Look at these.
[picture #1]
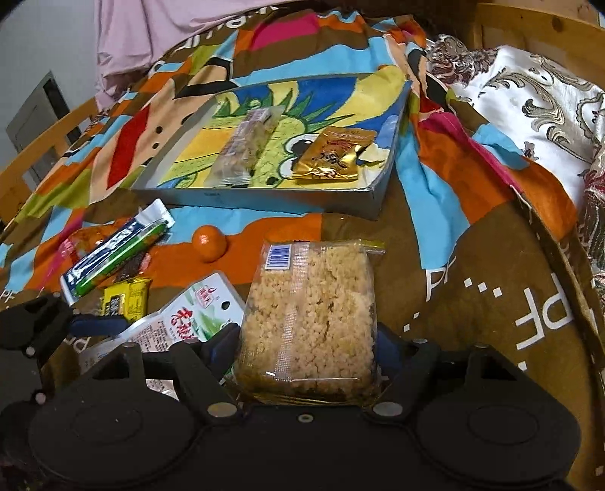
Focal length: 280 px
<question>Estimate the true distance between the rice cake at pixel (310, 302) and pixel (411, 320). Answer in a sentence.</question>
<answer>A string stretched from the rice cake at pixel (310, 302) to pixel (411, 320) would measure 65 millimetres.</answer>
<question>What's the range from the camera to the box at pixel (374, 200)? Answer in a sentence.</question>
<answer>The distance from the camera to the box at pixel (374, 200) comes out to 208 millimetres.</answer>
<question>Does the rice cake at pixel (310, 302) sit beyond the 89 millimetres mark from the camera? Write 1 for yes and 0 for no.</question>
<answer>1</answer>
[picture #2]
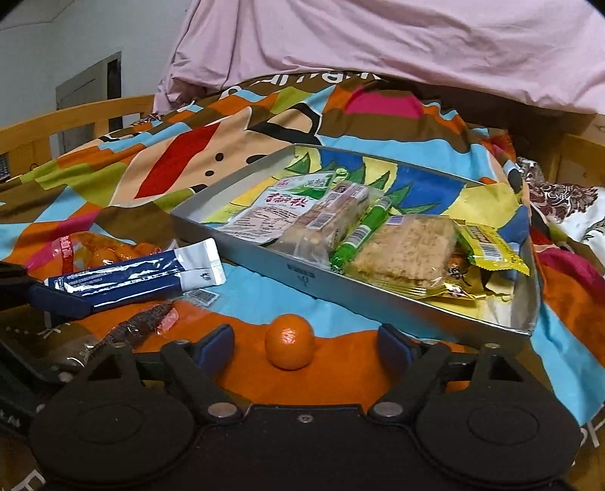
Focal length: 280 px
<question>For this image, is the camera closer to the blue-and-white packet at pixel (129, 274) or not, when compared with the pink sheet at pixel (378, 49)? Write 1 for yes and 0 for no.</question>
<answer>1</answer>
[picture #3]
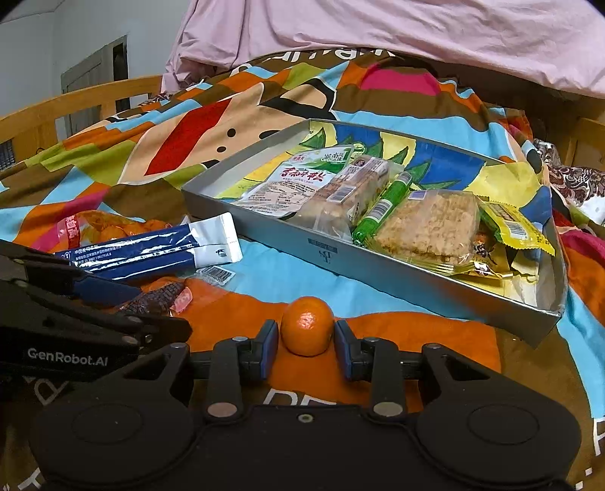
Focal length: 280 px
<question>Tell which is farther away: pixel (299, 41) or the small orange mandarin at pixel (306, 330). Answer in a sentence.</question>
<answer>Depth comparison of pixel (299, 41) and the small orange mandarin at pixel (306, 330): the farther is pixel (299, 41).</answer>
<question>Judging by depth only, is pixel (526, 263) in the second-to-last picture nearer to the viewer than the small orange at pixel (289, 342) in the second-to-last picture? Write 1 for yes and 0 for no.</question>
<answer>0</answer>
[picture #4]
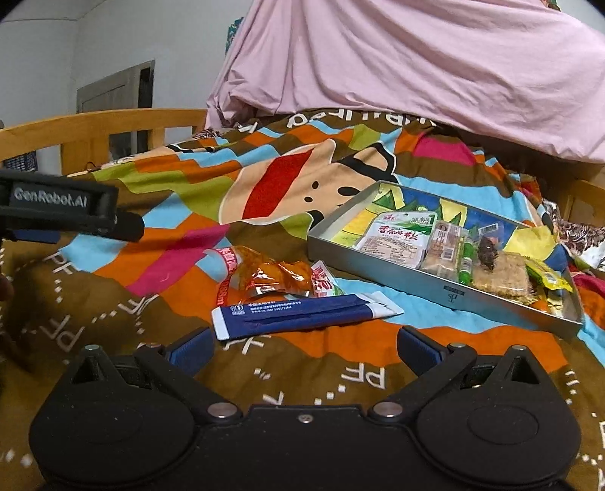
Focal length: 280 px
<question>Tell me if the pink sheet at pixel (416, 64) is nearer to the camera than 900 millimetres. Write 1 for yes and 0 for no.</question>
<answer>1</answer>
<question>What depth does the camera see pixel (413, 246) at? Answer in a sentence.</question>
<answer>Pixel (413, 246) sits 358 millimetres from the camera.</answer>
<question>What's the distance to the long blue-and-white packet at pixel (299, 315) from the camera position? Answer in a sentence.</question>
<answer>The estimated depth of the long blue-and-white packet at pixel (299, 315) from the camera is 231 millimetres.</answer>
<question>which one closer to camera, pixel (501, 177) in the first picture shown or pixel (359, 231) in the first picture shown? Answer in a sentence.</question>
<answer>Of pixel (501, 177) in the first picture shown and pixel (359, 231) in the first picture shown, the one in front from the camera's view is pixel (501, 177) in the first picture shown.</answer>
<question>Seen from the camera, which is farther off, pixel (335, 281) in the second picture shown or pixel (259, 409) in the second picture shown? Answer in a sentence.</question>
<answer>For pixel (335, 281) in the second picture shown versus pixel (259, 409) in the second picture shown, the deeper object is pixel (335, 281) in the second picture shown.</answer>
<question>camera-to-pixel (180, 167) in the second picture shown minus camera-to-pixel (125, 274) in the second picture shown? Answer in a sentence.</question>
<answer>The depth gap between pixel (125, 274) in the second picture shown and the farther pixel (180, 167) in the second picture shown is 191 millimetres.</answer>
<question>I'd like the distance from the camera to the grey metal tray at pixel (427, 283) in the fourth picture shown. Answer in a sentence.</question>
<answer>The grey metal tray at pixel (427, 283) in the fourth picture shown is at a depth of 278 millimetres.</answer>
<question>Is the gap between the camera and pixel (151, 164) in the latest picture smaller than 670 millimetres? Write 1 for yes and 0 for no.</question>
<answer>1</answer>
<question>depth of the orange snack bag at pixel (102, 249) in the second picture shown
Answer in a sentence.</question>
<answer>The orange snack bag at pixel (102, 249) in the second picture shown sits 218 millimetres from the camera.</answer>
